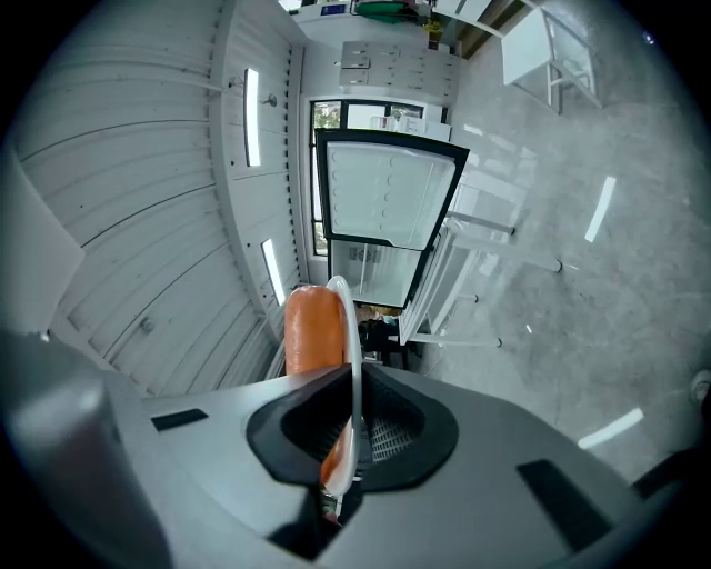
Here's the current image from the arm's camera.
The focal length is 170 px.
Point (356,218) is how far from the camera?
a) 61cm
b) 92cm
a
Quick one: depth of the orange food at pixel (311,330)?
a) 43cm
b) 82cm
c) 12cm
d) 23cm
c
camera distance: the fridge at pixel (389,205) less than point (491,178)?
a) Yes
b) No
a
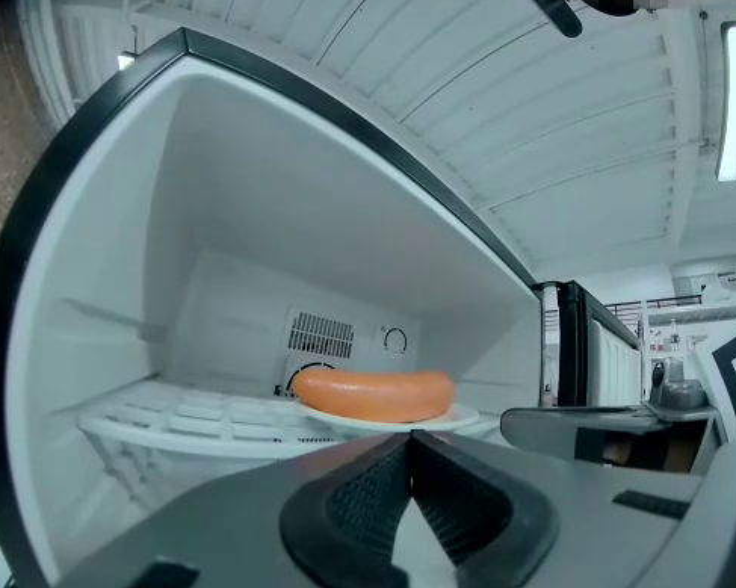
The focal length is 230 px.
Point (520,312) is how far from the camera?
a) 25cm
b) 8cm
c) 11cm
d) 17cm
a
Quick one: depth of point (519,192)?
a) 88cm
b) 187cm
b
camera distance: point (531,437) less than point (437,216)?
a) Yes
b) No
a
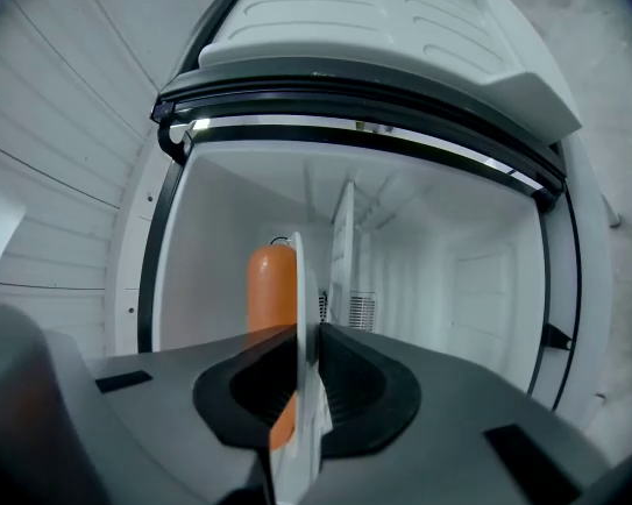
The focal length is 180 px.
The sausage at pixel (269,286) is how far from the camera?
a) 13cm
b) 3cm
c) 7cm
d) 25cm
a
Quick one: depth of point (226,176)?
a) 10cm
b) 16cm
b
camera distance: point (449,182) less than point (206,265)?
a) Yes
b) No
a
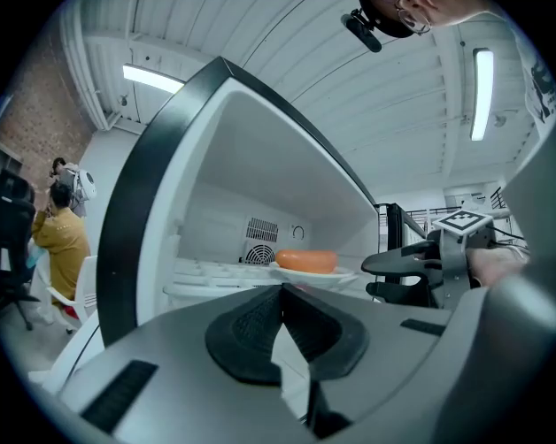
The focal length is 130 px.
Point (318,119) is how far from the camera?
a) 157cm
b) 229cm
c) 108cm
a
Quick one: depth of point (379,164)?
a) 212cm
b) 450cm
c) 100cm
a
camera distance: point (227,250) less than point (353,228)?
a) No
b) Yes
b
